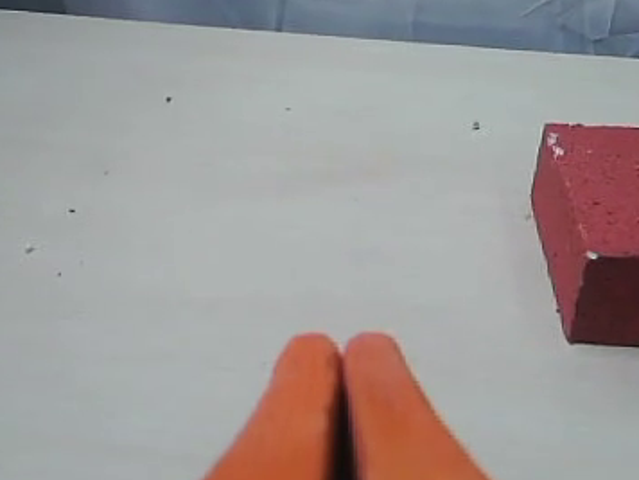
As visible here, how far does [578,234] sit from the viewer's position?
39.4 centimetres

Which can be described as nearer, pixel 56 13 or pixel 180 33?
pixel 180 33

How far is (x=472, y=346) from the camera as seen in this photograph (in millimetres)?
401

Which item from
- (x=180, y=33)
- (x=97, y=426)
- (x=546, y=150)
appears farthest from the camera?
(x=180, y=33)

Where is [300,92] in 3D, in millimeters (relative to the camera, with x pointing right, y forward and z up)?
(-13, 602, 101)

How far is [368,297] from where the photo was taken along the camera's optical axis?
42.5cm

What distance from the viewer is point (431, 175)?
0.519 metres

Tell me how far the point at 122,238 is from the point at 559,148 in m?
0.229

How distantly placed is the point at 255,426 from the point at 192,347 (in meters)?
0.307

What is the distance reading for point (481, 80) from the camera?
0.629 m

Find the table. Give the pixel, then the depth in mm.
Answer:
(121, 229), 464 mm

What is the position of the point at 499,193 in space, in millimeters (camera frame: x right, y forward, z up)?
(104, 507, 27)

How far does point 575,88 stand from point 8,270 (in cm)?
40.3

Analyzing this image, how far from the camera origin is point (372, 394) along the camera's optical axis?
0.098 meters

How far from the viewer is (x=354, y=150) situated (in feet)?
1.774

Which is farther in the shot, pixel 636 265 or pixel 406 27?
pixel 406 27

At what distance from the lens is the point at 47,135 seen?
54.1cm

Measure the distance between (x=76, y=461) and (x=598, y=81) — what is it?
458mm
